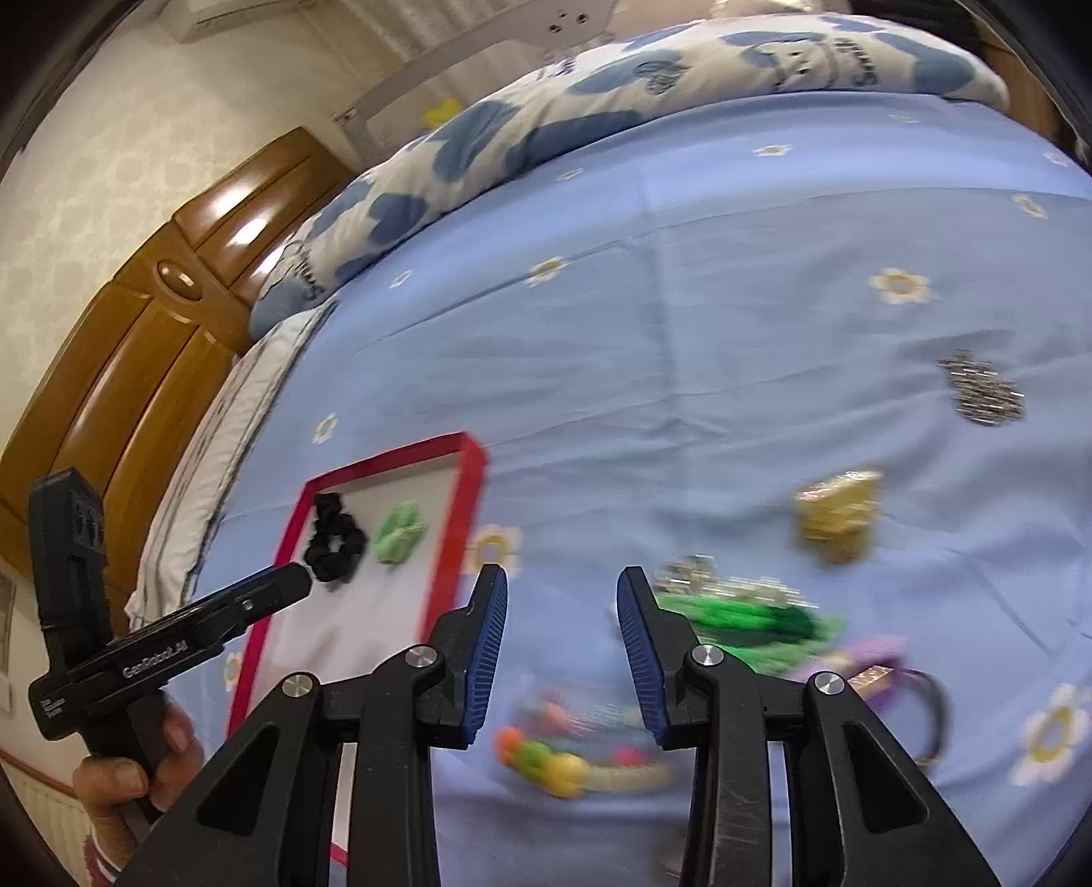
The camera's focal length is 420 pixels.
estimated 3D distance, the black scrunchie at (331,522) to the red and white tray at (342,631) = 9.2cm
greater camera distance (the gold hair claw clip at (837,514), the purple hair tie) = The gold hair claw clip
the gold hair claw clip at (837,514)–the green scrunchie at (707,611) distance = 6.8cm
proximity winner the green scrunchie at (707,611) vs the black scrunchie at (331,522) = The green scrunchie
